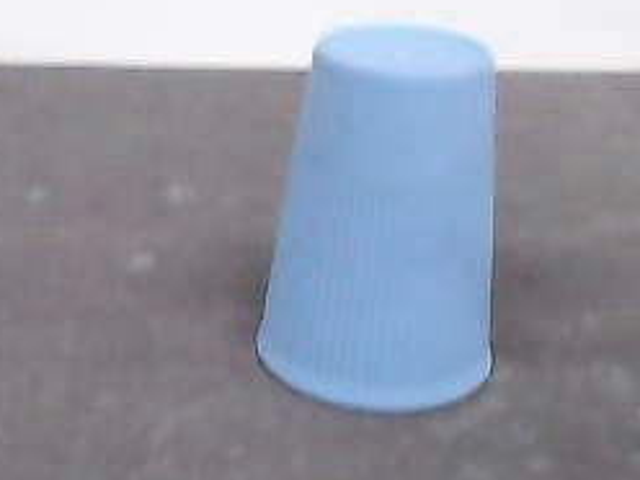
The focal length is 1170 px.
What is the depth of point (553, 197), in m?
0.562
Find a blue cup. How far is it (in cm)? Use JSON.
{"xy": [380, 274], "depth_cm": 37.4}
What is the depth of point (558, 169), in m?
0.593
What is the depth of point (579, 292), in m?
0.477
